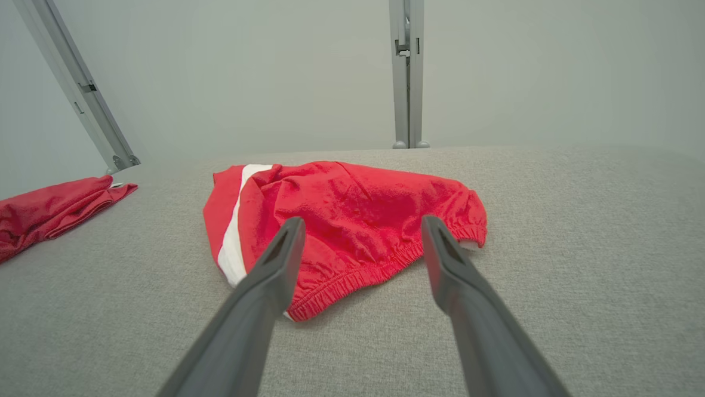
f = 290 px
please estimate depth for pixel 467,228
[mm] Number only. 266
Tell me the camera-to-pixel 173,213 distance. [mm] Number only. 403
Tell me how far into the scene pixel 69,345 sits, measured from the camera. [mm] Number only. 257
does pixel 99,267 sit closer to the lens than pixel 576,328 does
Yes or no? No.
